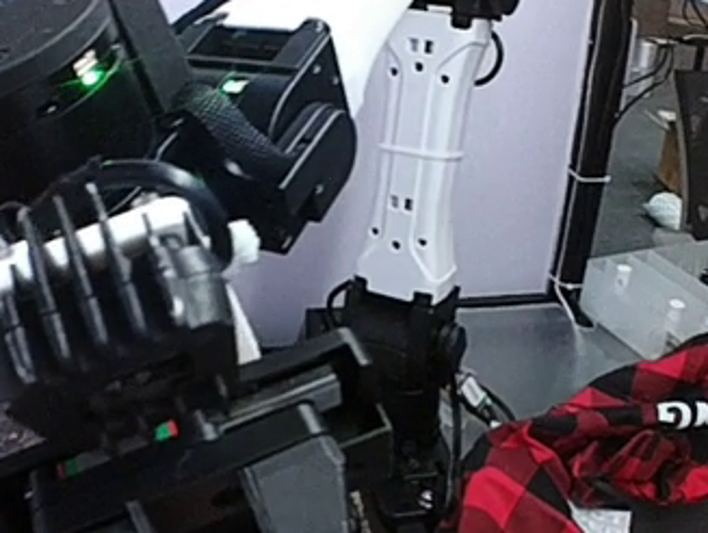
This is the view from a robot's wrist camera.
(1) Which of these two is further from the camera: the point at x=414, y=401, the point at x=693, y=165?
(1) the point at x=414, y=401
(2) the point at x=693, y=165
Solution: (2)
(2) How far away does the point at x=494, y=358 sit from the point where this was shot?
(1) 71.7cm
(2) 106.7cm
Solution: (1)
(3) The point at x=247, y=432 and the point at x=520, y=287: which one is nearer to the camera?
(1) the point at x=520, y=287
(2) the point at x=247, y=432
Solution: (2)
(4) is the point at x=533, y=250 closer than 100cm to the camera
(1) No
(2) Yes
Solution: (2)
